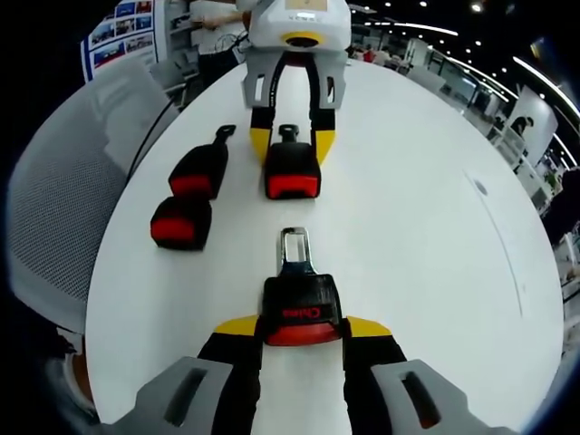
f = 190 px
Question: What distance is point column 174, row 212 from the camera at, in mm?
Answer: 141mm

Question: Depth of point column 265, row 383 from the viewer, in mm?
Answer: 102mm

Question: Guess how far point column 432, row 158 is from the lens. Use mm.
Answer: 275mm

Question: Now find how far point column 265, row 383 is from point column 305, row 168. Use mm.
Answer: 184mm

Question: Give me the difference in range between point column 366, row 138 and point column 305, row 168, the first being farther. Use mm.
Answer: 101mm

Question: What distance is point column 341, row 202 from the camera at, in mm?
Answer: 194mm

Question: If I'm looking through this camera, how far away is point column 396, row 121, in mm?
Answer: 339mm

